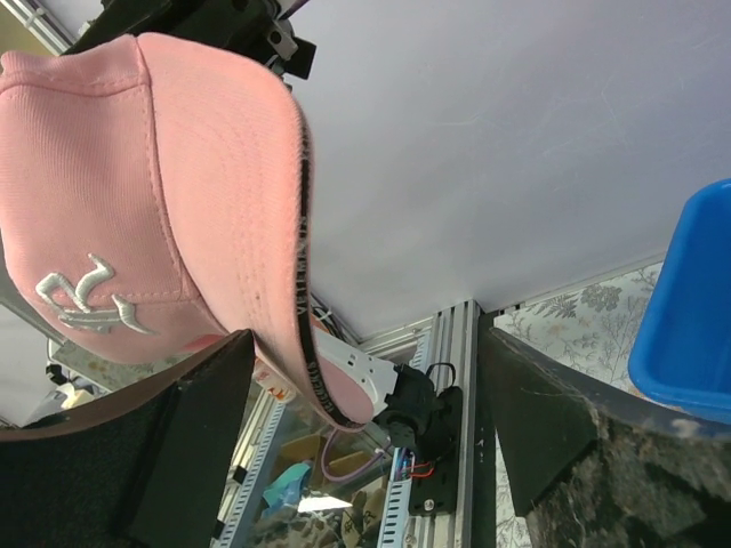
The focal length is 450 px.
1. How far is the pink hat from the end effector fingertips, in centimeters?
10.3
